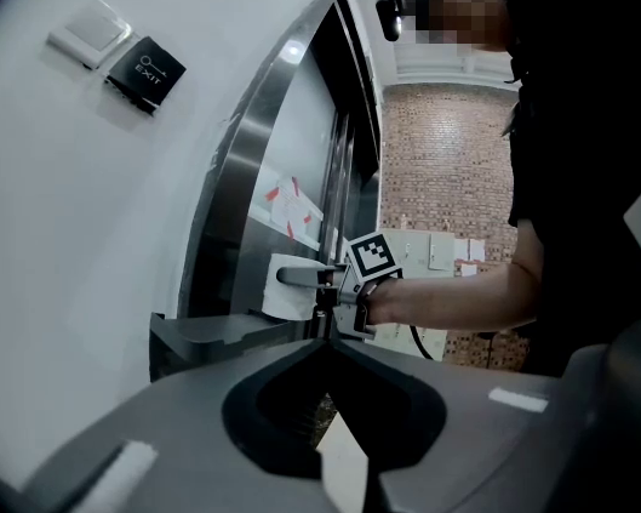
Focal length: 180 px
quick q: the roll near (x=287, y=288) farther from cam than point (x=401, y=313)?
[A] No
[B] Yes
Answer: [B] Yes
